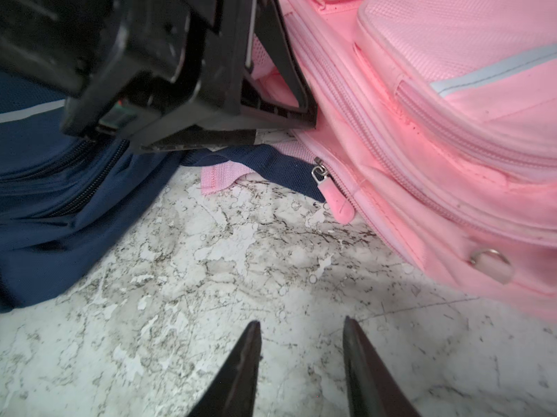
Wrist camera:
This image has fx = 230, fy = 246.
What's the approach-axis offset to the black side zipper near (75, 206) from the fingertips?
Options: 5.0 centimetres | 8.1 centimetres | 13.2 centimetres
8.1 centimetres
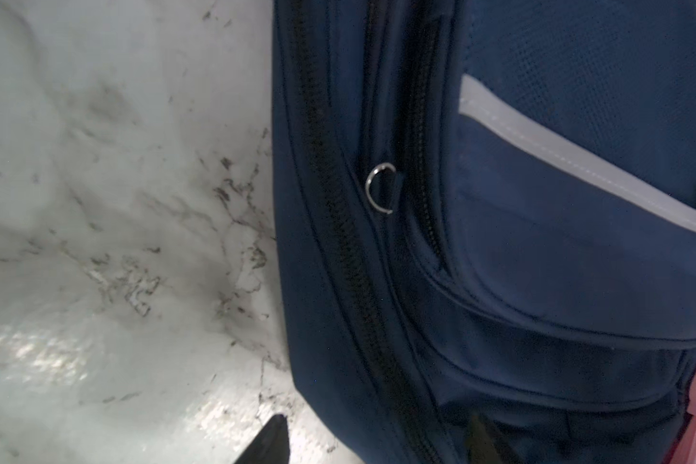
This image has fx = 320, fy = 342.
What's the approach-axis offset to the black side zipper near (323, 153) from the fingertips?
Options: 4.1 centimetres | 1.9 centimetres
4.1 centimetres
